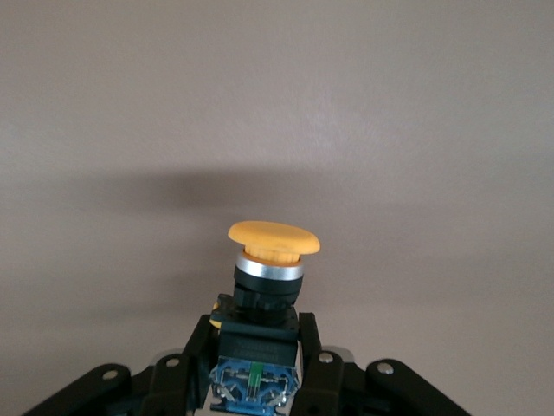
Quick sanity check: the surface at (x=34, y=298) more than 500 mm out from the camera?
Nope.
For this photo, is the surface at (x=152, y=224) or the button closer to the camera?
the button
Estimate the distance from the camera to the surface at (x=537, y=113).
The depth is 242 mm.
